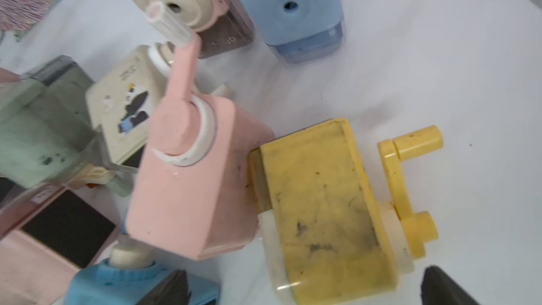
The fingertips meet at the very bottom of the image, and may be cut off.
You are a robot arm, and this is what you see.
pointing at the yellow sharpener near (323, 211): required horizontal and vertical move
Right: 0.010 m; up: 0.011 m.
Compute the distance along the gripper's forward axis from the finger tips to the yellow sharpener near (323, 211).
Roughly 0.029 m.
